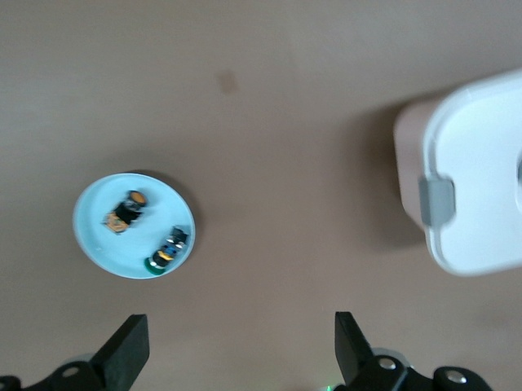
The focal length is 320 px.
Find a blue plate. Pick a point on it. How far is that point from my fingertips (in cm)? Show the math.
Where the fingertips would meet: at (243, 318), depth ≈ 16.4 cm
Blue plate: at (120, 254), depth ≈ 53.6 cm
Ahead = object depth - fingertip depth = 53.6 - 16.4 = 37.2 cm
Right of the fingertips ≈ -23.4 cm
Down from the fingertips ≈ 3.3 cm
Total distance = √(ahead² + right² + down²) = √(37.2² + (-23.4)² + 3.3²) = 44.1 cm
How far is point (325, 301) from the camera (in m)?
0.586
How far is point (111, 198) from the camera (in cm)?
50.2
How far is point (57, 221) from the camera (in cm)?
51.0
